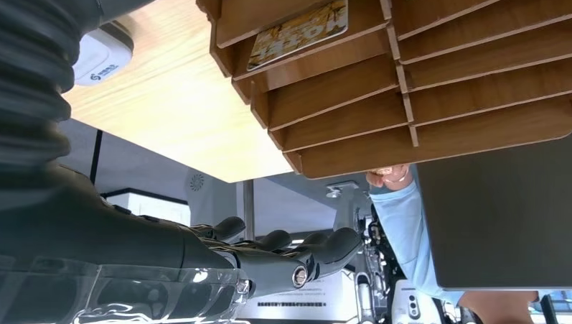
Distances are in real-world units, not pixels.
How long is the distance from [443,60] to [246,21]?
0.126m

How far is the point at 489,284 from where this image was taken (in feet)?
0.781

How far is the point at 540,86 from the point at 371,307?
210.2 cm

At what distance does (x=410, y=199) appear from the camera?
81.5cm

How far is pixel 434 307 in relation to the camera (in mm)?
1799

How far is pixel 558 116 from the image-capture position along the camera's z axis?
0.199 m

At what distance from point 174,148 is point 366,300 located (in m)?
1.898

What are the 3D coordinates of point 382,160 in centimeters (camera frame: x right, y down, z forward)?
(7.6, -0.1, 24.7)

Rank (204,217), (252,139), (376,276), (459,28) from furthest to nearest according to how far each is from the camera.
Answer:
(376,276), (204,217), (252,139), (459,28)

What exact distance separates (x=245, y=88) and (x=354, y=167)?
0.107m

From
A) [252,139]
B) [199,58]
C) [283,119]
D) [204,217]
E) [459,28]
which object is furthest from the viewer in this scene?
[204,217]

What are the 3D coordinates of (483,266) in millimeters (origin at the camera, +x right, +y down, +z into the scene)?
(155, 82, 244)

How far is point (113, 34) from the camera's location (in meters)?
0.267

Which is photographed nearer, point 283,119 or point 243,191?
point 283,119

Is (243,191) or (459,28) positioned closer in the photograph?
(459,28)

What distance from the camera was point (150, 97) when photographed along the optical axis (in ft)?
1.278

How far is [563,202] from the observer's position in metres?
0.246

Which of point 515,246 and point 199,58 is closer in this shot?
point 515,246

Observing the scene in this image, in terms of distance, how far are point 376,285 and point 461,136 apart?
2044mm

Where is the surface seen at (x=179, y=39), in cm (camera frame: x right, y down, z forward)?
(-10.3, -11.9, 29.7)

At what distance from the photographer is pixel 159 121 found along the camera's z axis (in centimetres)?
44.7

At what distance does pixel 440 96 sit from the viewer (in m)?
0.215

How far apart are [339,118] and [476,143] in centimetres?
9.8
